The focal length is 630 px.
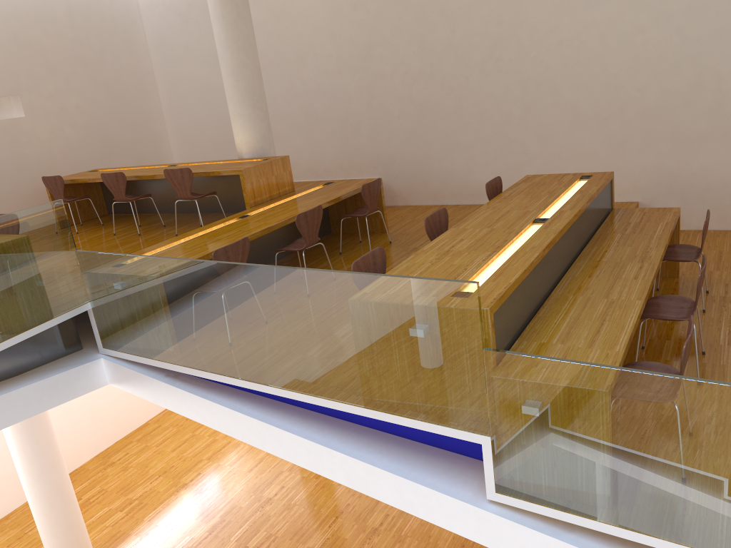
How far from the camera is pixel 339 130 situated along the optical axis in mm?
8336

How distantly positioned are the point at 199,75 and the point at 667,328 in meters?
7.32

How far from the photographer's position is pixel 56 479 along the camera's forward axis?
6.44 metres

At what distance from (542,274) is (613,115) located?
3720 millimetres

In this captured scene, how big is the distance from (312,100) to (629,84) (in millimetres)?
3931

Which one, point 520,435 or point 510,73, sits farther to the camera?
point 510,73

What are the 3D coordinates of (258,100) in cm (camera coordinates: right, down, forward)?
(-116, -188, 686)

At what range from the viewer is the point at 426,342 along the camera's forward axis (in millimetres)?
3016

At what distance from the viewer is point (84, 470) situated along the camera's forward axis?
28.5ft

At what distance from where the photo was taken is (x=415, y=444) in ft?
11.8

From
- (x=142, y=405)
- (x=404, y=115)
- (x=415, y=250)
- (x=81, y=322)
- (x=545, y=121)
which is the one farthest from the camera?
(x=142, y=405)

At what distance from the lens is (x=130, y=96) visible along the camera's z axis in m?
9.28

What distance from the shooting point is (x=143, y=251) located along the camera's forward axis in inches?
196

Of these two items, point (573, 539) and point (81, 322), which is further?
point (81, 322)

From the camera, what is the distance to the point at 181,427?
945cm

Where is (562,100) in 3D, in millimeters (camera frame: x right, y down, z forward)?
(2127, -1873, 6822)

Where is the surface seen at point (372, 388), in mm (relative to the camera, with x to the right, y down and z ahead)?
(39, 600, 3317)

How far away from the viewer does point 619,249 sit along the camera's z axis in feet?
14.5

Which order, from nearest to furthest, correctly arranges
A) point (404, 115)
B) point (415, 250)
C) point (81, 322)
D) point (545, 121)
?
point (81, 322)
point (415, 250)
point (545, 121)
point (404, 115)

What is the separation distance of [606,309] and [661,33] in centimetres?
401

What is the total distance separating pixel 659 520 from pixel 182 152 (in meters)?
8.81

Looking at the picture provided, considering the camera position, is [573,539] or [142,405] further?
[142,405]

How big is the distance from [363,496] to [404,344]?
4.54 m
